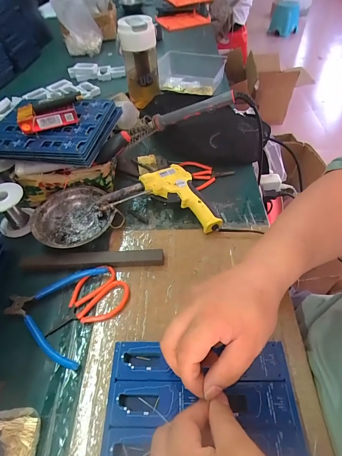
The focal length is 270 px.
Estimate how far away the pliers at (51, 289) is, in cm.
36.6
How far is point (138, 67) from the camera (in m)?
0.612
